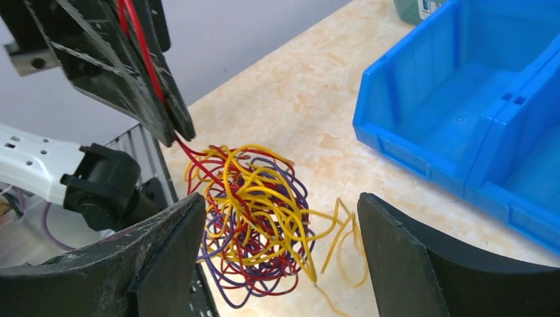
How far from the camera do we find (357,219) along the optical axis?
377 mm

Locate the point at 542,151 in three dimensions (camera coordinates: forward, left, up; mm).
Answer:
(338, -293, 8)

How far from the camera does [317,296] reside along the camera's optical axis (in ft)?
1.11

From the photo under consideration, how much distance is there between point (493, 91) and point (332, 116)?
0.740 ft

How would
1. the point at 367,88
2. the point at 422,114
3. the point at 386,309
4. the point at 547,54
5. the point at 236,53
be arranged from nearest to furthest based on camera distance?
1. the point at 386,309
2. the point at 547,54
3. the point at 367,88
4. the point at 422,114
5. the point at 236,53

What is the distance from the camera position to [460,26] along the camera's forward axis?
421mm

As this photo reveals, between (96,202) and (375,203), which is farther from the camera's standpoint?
(96,202)

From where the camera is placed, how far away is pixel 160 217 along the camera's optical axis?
0.366ft

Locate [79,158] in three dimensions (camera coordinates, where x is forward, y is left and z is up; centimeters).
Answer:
(38.7, 24.1, 0.0)

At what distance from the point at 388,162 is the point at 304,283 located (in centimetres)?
18.5

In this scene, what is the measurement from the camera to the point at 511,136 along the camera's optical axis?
275 millimetres

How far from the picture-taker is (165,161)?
595 mm

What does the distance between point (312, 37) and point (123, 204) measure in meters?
0.50

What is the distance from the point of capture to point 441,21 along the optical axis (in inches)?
15.50

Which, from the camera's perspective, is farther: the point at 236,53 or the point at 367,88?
the point at 236,53

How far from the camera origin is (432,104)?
0.44 meters

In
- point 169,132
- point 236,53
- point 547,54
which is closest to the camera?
point 169,132

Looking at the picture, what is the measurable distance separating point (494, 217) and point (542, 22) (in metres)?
0.24

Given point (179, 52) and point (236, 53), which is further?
point (236, 53)

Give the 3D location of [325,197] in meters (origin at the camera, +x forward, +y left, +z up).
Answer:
(0.413, -0.060, -0.051)

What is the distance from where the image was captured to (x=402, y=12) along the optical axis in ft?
1.88

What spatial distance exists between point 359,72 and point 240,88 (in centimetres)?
24.6

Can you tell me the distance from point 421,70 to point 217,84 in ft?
1.57
